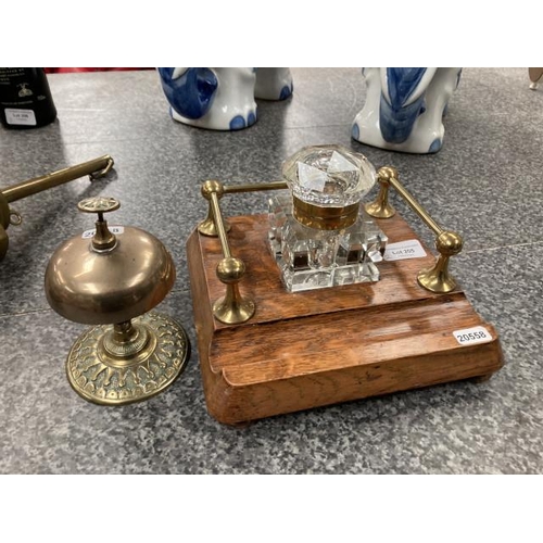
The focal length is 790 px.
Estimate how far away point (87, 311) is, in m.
0.465
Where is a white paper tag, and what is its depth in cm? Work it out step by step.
Pixel: (472, 336)
Edges: (454, 336), (490, 335)
Apparent size = sqrt((490 - 454)^2 + (336 - 335)^2) = 36 px
Actual size: about 2.4 cm
Distance from the camera = focal length * actual size / apparent size = 790 * 2.4 / 36 = 52.7 cm
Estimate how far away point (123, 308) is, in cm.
47.0
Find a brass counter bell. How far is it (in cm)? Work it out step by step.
Pixel: (117, 310)
Edges: (93, 199), (135, 401)
Apparent size = sqrt((135 - 93)^2 + (401 - 199)^2) = 206 px
Actual size: about 12.6 cm
Distance from the camera = focal length * actual size / apparent size = 790 * 12.6 / 206 = 48.3 cm
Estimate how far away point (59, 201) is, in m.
0.755
